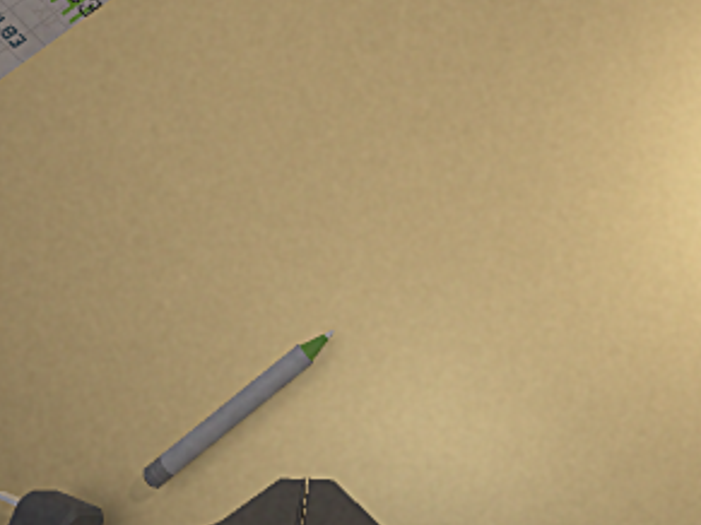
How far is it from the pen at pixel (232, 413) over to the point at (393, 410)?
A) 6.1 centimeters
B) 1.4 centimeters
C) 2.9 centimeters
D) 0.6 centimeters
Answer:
A) 6.1 centimeters
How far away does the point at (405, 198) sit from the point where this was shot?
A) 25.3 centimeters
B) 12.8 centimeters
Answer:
A) 25.3 centimeters
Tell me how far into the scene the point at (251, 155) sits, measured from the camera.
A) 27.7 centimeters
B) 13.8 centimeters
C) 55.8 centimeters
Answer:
A) 27.7 centimeters
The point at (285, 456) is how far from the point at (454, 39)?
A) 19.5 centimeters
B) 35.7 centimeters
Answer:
A) 19.5 centimeters
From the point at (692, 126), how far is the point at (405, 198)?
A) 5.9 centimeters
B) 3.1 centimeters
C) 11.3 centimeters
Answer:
C) 11.3 centimeters
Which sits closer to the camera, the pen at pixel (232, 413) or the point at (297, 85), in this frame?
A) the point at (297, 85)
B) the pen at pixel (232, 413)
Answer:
B) the pen at pixel (232, 413)
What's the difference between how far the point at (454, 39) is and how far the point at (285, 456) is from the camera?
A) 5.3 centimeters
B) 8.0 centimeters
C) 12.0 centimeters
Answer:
A) 5.3 centimeters
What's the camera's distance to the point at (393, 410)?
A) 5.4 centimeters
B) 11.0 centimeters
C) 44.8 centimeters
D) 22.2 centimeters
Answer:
D) 22.2 centimeters
